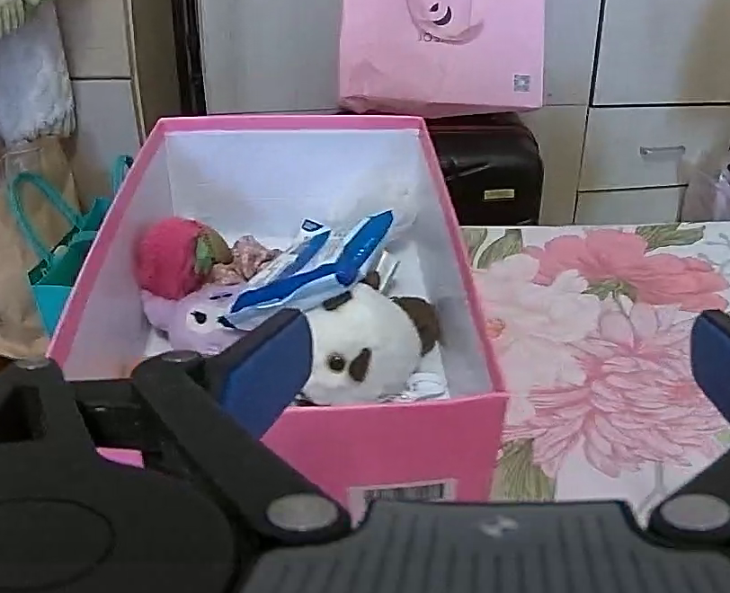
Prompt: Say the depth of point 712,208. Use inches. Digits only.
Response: 46.2

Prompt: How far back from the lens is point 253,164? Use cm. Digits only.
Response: 49.8

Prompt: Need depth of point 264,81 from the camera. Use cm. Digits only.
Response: 109.1

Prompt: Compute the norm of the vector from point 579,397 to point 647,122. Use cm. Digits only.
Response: 94.8

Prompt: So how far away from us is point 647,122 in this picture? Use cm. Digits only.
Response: 117.0

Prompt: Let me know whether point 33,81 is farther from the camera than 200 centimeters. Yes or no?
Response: No.

